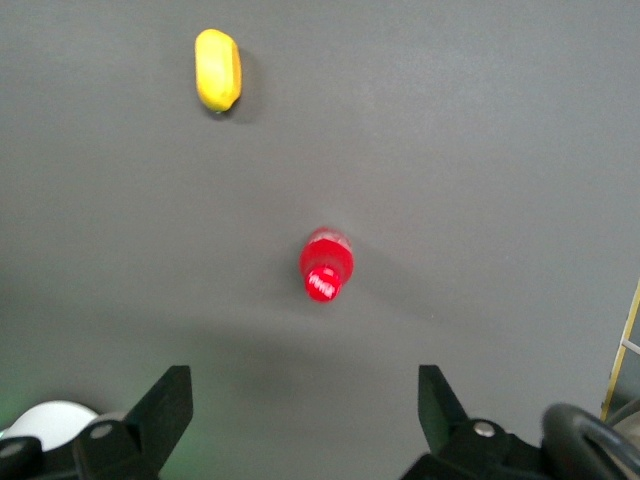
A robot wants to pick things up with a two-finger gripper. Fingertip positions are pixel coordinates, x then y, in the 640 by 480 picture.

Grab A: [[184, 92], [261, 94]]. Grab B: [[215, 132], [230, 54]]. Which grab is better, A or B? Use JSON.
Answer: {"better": "A", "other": "finger_hits_object"}

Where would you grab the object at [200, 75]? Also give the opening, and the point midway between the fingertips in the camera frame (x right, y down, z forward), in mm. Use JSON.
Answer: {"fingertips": [[194, 73], [250, 74]], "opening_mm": 62, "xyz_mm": [-113, -184, 424]}

